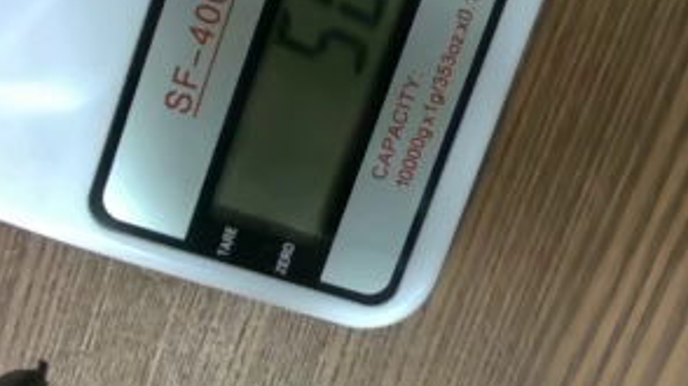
What's the distance from my viewpoint to the point at (38, 249)? A rough figure will do.
The depth is 16cm.
What's the distance from my viewpoint to the point at (223, 265)? A rough figure will do.
The depth is 14cm.
What's the distance from my viewpoint to the point at (24, 207)? A rough figure will do.
The depth is 13cm.
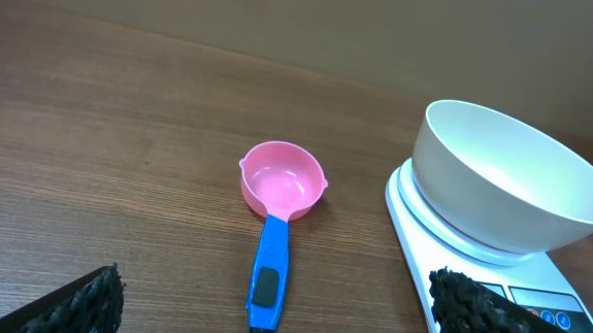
What's the distance from my viewpoint to the point at (198, 57)? A rough figure will do.
The depth is 50cm.
What's the distance from my viewpoint to the point at (15, 154)? A rough figure will do.
The depth is 27cm.
What's the distance from my viewpoint to the point at (391, 230)? A rough figure will do.
The depth is 32cm.
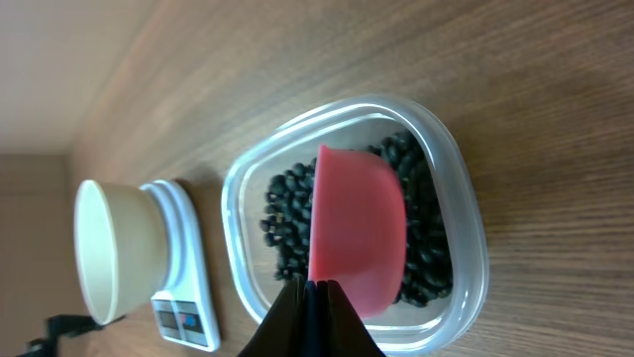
What's the distance from my viewpoint to the point at (41, 128)? A rough figure will do.
The depth is 78cm.
What's the distance from my viewpoint to the point at (394, 113)? A rough figure will do.
The depth is 14cm.
What's the distance from my viewpoint to the point at (627, 234)? A rough figure will do.
The depth is 14cm.
